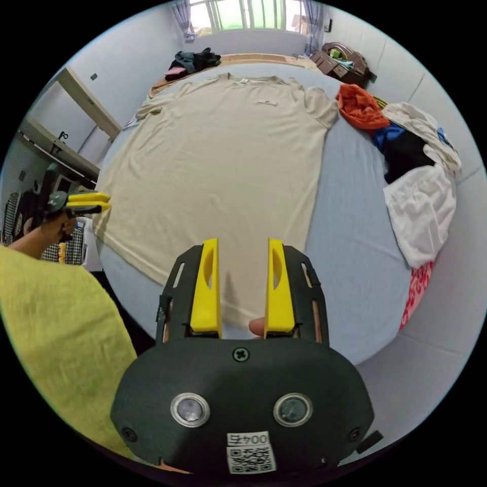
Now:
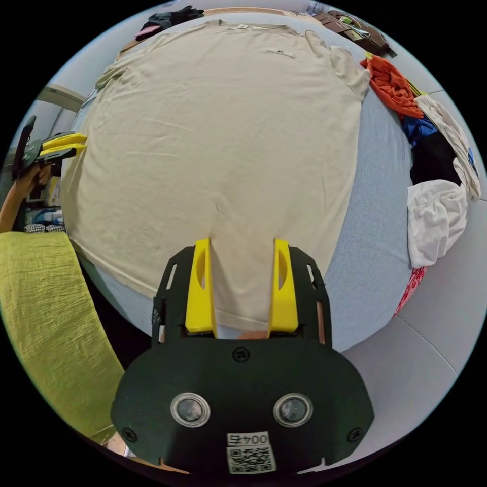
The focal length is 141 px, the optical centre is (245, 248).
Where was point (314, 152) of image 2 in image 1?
[283, 168]
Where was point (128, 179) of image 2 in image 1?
[155, 185]
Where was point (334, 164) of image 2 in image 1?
[299, 174]
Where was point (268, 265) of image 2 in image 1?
[246, 247]
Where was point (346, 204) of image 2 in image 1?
[312, 201]
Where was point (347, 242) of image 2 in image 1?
[320, 233]
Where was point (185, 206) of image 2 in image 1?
[190, 203]
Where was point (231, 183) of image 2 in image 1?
[222, 189]
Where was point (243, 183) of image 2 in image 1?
[230, 189]
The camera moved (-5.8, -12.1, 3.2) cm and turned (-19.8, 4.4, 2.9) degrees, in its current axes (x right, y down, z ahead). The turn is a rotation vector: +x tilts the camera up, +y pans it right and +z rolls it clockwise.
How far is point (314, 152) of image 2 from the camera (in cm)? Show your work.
In image 1: (283, 168)
Lens distortion: too large to triangulate
Depth: about 18.6 cm
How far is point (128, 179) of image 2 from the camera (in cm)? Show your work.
In image 1: (155, 185)
Lens distortion: too large to triangulate
Depth: about 18.4 cm
